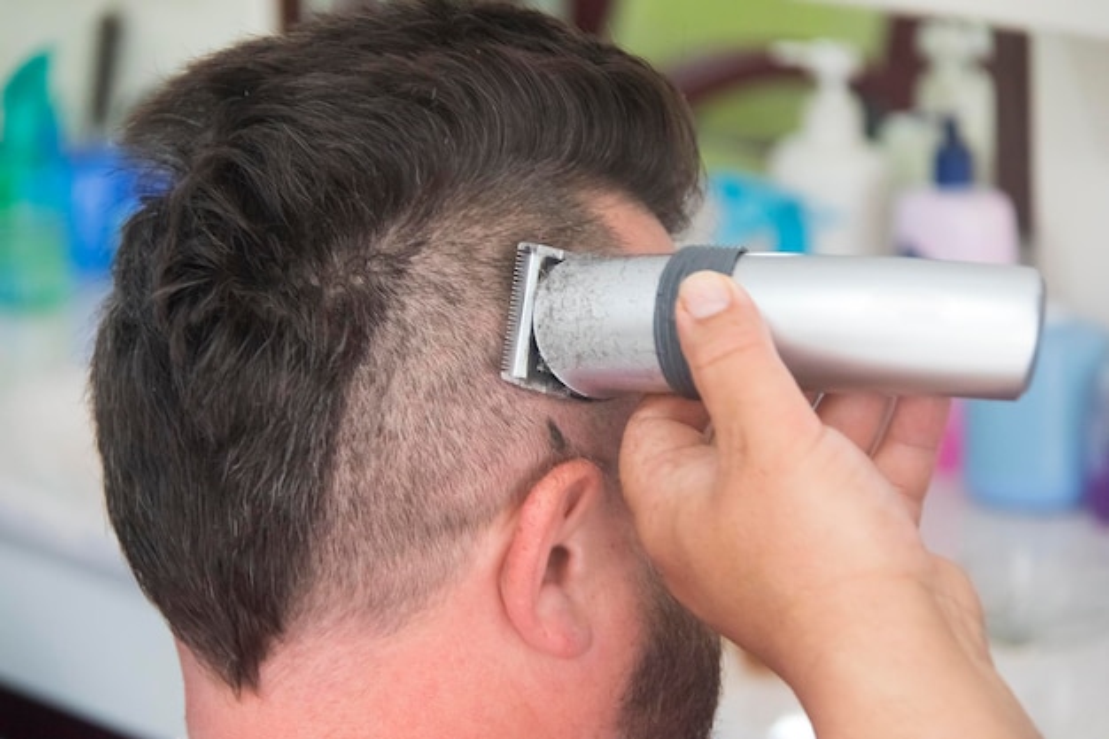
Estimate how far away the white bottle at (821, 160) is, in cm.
140.5
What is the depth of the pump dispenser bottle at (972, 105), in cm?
138.4
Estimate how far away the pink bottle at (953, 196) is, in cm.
132.8
